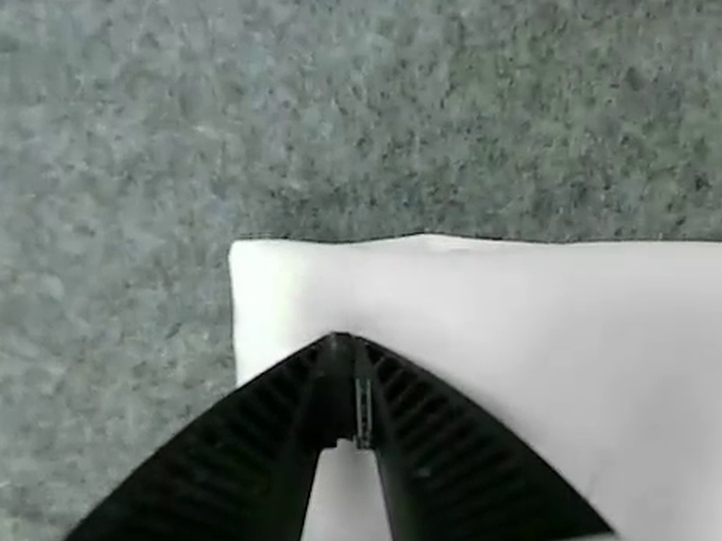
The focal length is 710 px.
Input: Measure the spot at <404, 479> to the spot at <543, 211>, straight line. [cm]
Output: It comes to 6.3 cm.
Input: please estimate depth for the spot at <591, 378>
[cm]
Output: The spot at <591, 378> sits about 13.8 cm away.
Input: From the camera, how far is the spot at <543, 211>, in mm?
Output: Depth: 137 mm.
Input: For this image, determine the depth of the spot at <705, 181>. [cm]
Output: I'd say 13.8 cm.
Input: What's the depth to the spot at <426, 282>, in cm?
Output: The spot at <426, 282> sits about 13.1 cm away.
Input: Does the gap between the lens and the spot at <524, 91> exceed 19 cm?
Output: No.
